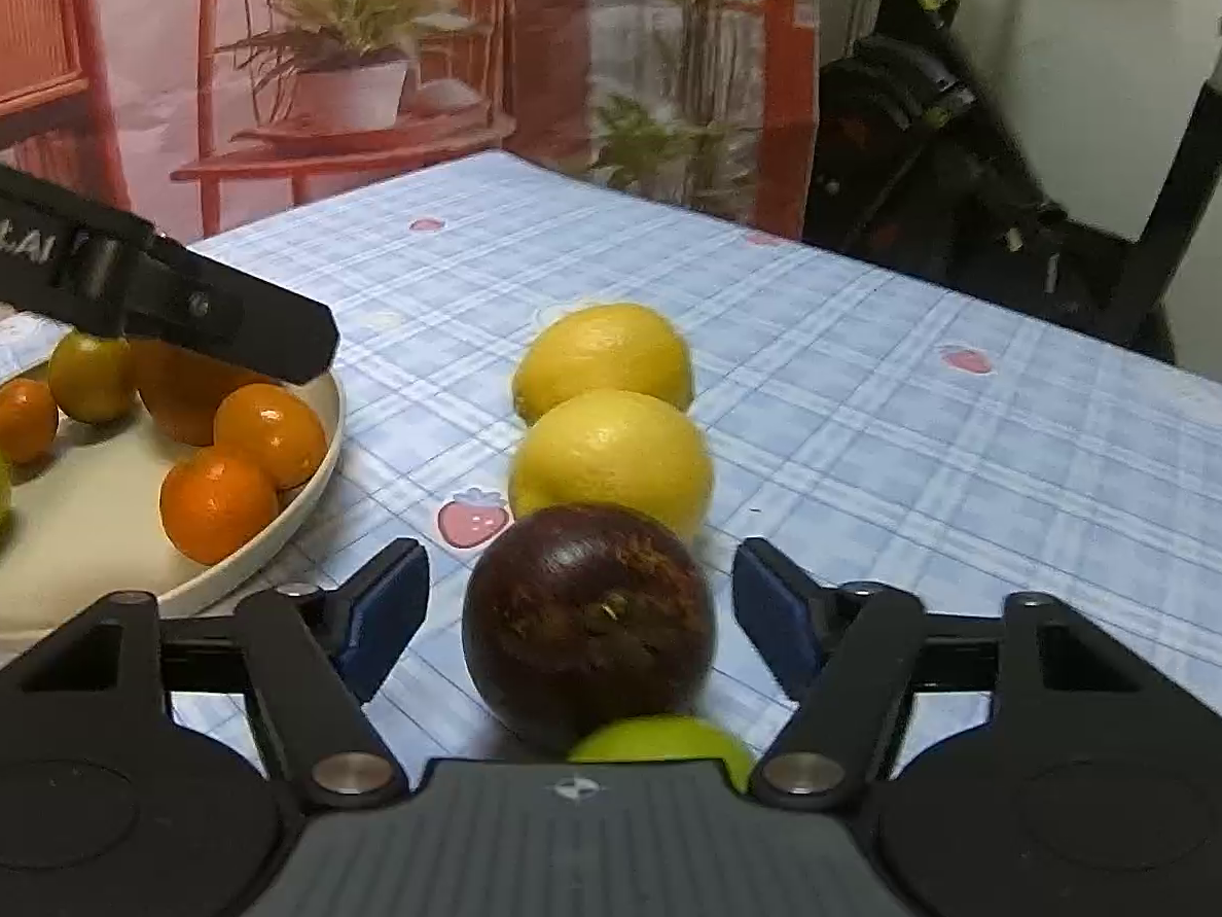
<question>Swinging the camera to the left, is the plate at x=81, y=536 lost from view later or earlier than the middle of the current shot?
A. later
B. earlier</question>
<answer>A.</answer>
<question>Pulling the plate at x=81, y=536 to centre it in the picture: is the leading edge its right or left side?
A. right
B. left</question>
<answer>A.</answer>
